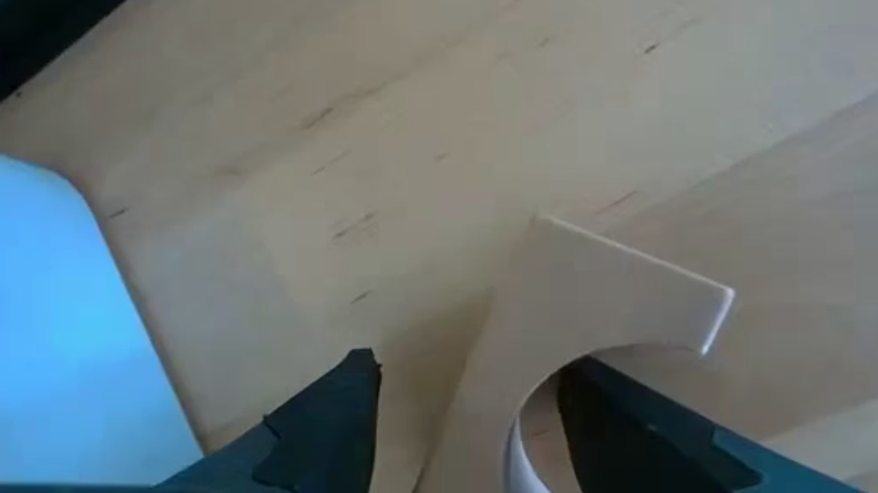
1. Fingertips: closer than 2.7 cm to the tan wooden block at (512, 354)?
Yes.
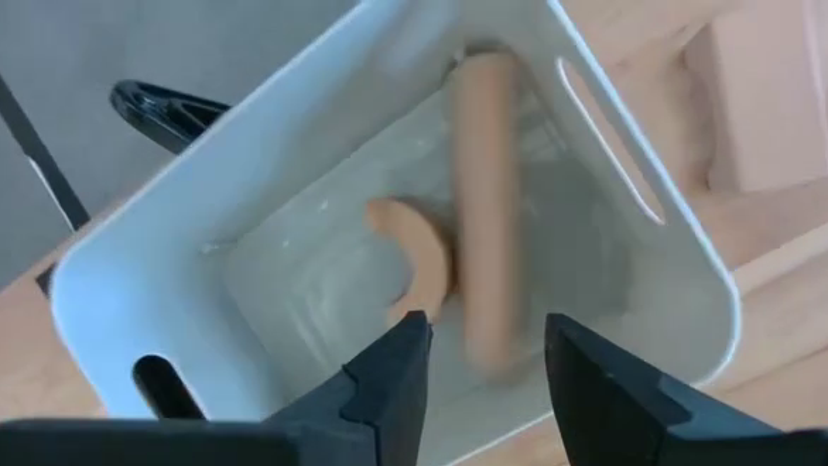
2. Fingertips: closer than 3.6 cm to the white bin at (653, 339)?
No.
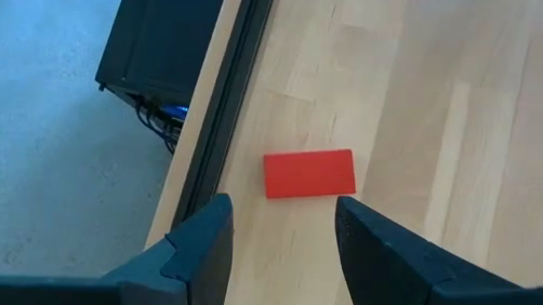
3. Fingertips: closer than 20 cm to the red block?
Yes.
